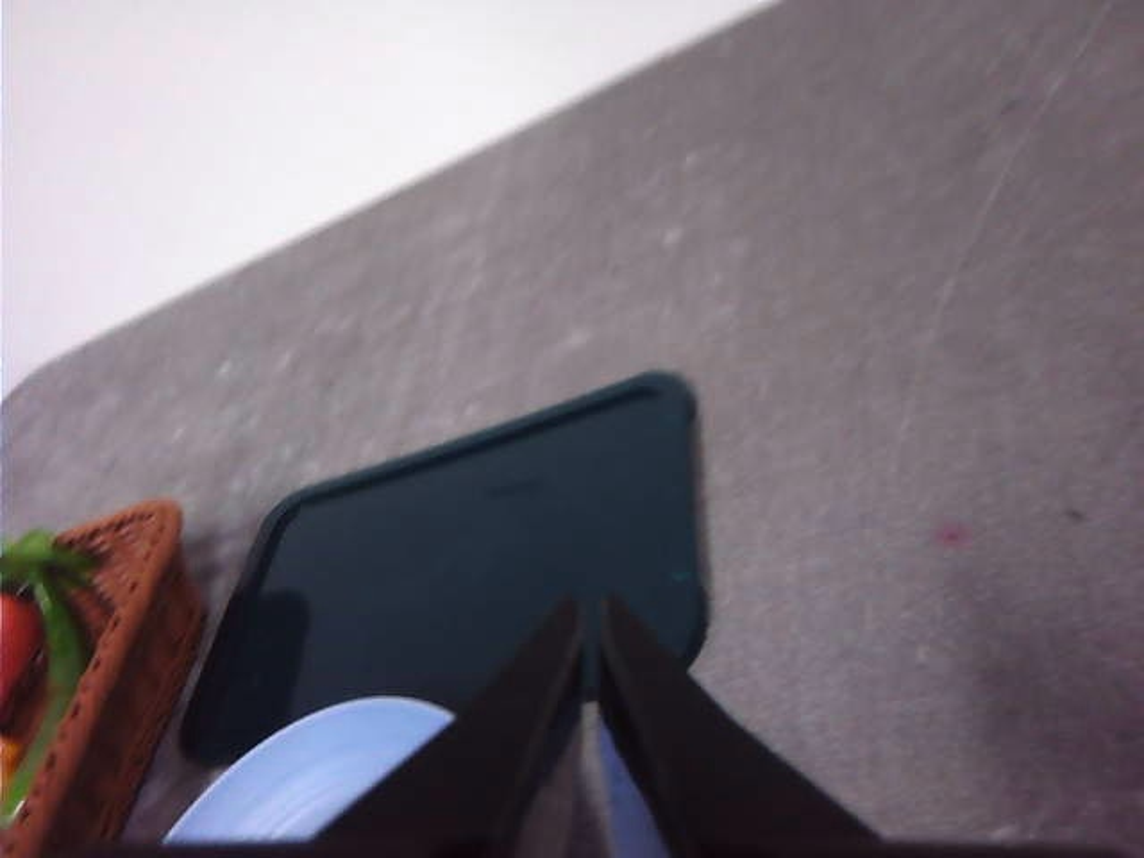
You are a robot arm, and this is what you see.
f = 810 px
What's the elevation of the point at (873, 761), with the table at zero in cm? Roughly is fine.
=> 0 cm
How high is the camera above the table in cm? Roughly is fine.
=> 26 cm
